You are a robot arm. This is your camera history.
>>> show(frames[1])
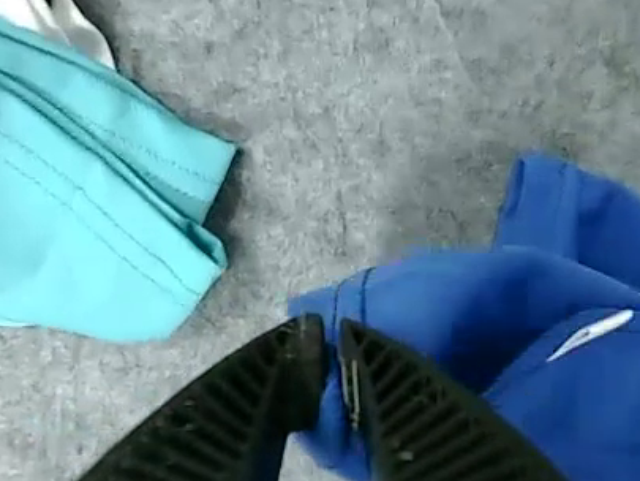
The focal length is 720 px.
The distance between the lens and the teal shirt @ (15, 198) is 20.2 centimeters.
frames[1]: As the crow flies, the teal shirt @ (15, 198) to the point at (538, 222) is 14.6 centimeters.
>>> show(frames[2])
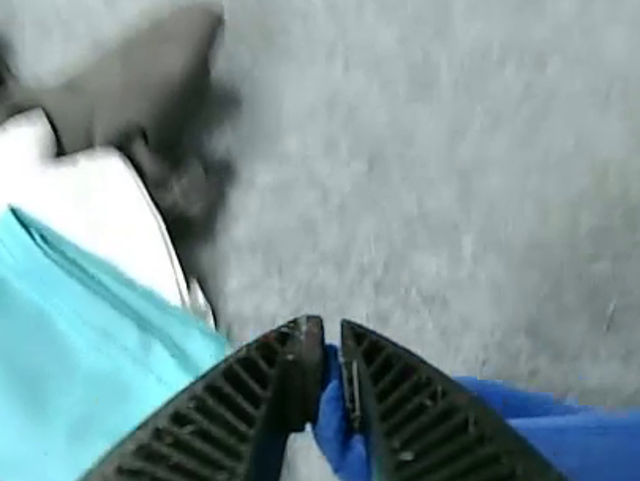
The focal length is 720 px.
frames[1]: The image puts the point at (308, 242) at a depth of 22.3 centimeters.
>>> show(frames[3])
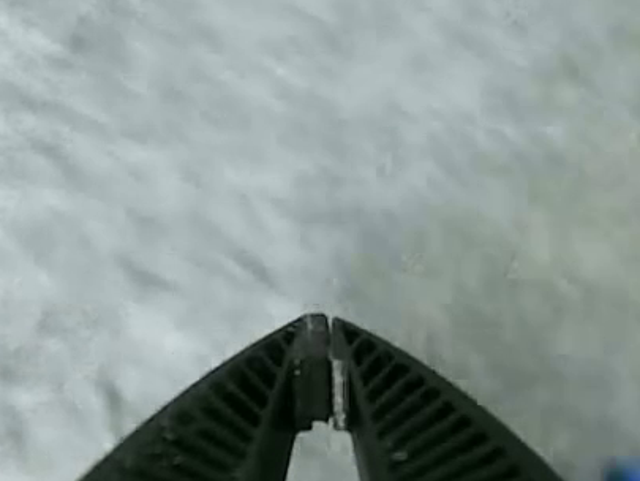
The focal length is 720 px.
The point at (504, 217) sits 13.4 centimeters from the camera.
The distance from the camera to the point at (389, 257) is 13.5 centimeters.
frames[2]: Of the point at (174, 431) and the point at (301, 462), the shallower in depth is the point at (174, 431).
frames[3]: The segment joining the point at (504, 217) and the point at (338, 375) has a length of 4.5 centimeters.
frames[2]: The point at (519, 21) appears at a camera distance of 36.4 centimeters.
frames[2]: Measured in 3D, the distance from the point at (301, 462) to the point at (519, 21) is 24.3 centimeters.
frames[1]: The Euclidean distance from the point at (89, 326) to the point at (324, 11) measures 11.6 centimeters.
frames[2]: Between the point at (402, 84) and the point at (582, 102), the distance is 9.0 centimeters.
